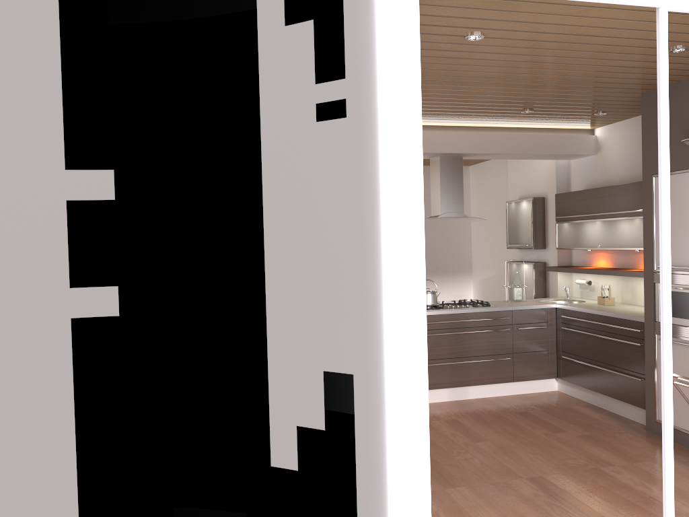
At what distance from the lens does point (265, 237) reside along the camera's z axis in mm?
1957

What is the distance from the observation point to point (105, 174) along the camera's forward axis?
1.83m

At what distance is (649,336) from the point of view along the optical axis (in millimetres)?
4750

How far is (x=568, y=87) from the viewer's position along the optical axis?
4484 millimetres

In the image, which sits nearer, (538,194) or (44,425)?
(44,425)

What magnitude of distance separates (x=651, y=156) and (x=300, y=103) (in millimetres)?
3717

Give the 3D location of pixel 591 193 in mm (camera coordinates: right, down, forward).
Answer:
(2411, -635, 5834)

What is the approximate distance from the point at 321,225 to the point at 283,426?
0.68 metres

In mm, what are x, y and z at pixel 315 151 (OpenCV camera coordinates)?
(-98, -358, 1991)

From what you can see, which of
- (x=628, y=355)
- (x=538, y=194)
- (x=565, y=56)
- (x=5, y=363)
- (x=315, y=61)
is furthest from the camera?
(x=538, y=194)

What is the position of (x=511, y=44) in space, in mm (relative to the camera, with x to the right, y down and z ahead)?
(961, -1236, 3442)

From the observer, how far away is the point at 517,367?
5952mm

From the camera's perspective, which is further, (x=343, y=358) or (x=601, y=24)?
(x=601, y=24)

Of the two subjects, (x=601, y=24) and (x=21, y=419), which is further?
(x=601, y=24)

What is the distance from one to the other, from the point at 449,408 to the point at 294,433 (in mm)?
3874

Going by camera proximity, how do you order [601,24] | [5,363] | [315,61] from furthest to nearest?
[601,24] → [315,61] → [5,363]

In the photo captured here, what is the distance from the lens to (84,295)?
5.99 feet

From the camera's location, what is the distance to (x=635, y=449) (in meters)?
4.41

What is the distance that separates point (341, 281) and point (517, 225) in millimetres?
5596

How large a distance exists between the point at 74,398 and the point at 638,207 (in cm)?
488

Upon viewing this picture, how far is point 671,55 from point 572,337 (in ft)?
9.49

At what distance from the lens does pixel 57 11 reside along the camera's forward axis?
179 cm

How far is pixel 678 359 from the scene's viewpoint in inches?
176
